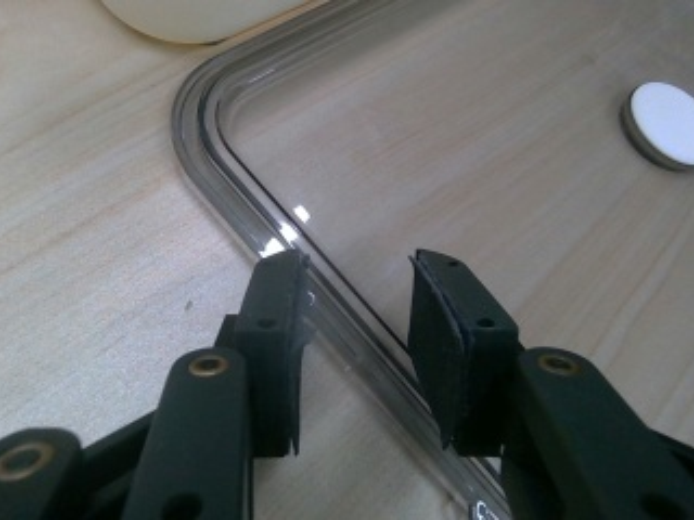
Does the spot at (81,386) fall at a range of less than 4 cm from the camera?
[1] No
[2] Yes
1
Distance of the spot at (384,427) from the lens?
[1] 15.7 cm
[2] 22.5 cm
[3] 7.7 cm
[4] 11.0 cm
4
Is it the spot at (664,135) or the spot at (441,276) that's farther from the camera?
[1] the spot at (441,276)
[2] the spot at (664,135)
2
